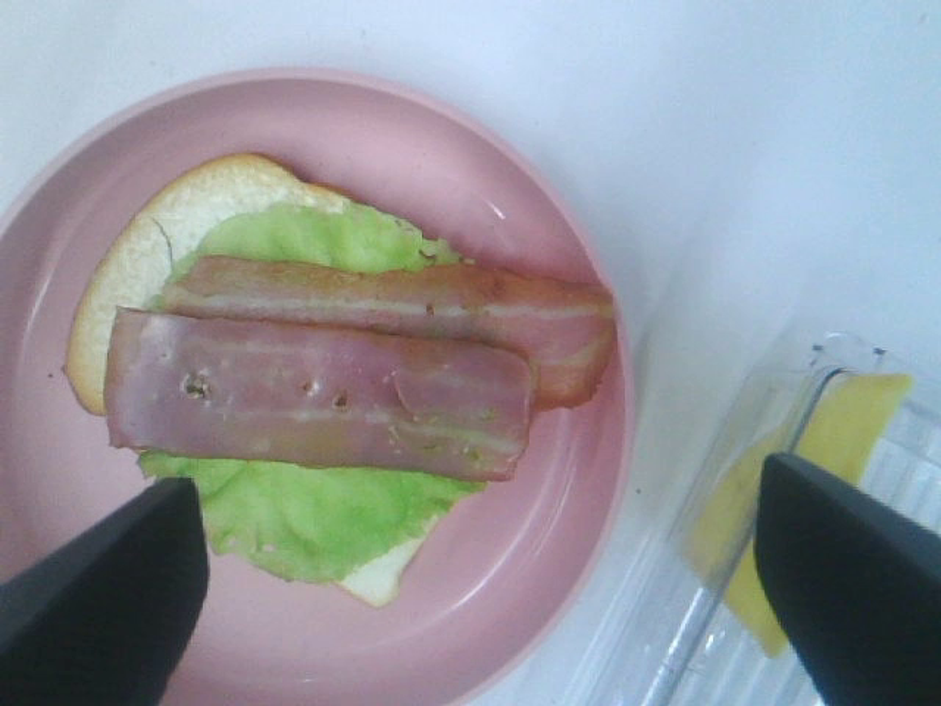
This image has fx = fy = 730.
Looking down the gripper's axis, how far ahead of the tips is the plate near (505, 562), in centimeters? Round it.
Roughly 11 centimeters.
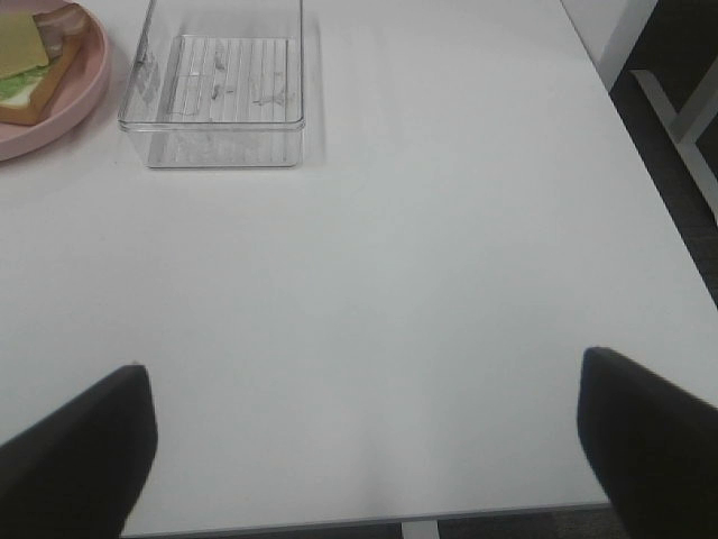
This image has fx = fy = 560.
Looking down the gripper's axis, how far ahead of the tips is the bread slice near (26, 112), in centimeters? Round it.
Roughly 35 centimeters.
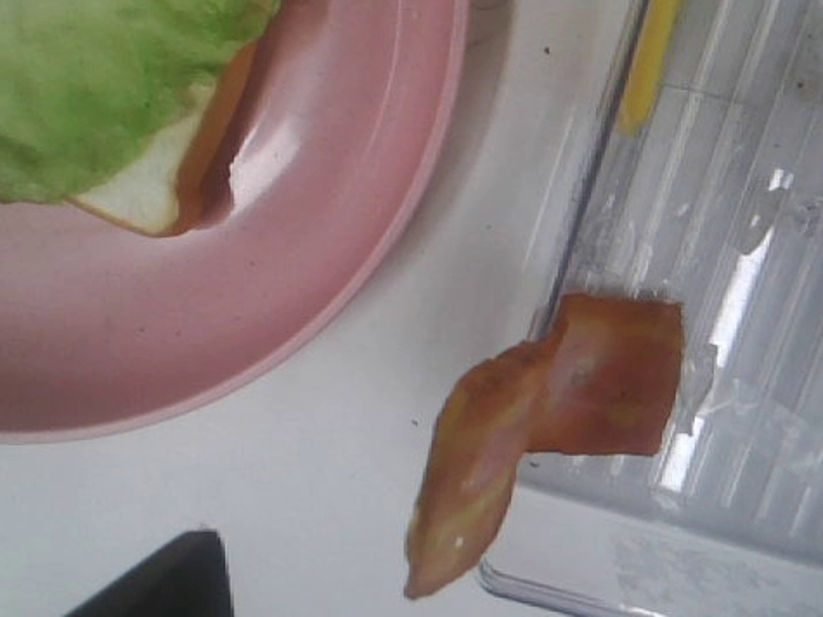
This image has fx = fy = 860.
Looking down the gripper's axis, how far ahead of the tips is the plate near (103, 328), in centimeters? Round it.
Roughly 11 centimeters.
